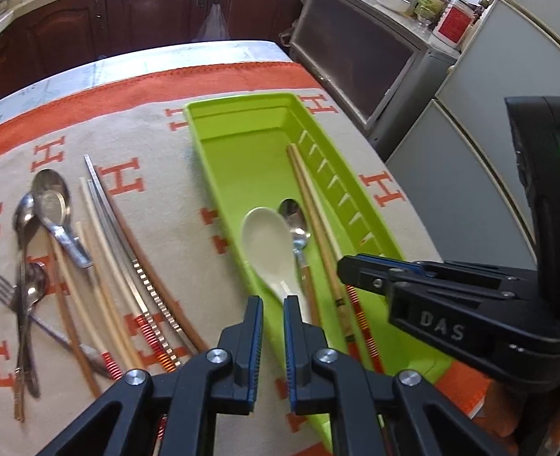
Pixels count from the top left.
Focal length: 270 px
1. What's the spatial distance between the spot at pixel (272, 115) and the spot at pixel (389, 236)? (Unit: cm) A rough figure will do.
It comes to 18 cm.
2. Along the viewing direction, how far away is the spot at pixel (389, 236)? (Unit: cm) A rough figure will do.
It's roughly 20 cm from the lens.
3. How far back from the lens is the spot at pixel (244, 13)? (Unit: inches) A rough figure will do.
Close to 31 in.
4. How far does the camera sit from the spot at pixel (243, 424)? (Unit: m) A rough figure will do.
Roughly 0.15 m from the viewpoint.
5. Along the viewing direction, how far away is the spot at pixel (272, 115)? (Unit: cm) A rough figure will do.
Approximately 28 cm.
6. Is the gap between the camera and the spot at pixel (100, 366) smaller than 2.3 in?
no
